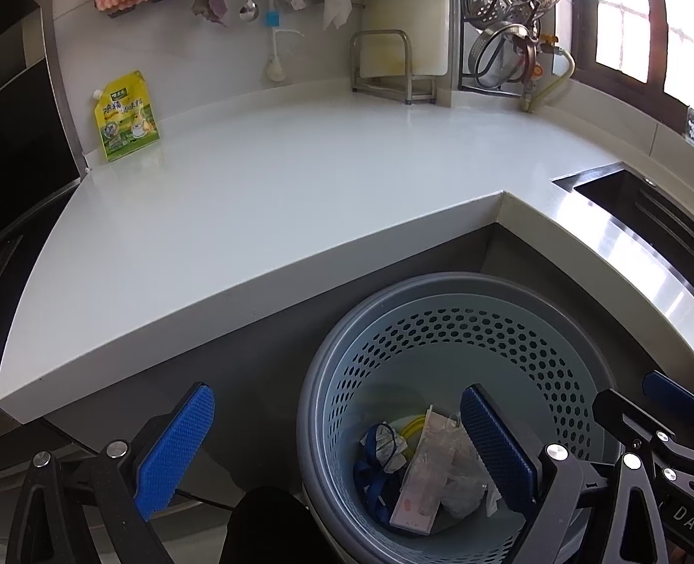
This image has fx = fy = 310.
(1) How far away from the viewer does the point at (334, 248) sit? [cm]
Solution: 20.2 cm
(2) What's the z-distance of the point at (404, 489) from the camera? [cm]
Solution: 32.0 cm
(3) Check the photo: how much farther is the point at (426, 205) than the point at (110, 385)? [cm]
Solution: 7.4 cm
(4) Let me know the depth of the point at (305, 35). [cm]
Solution: 55.0 cm
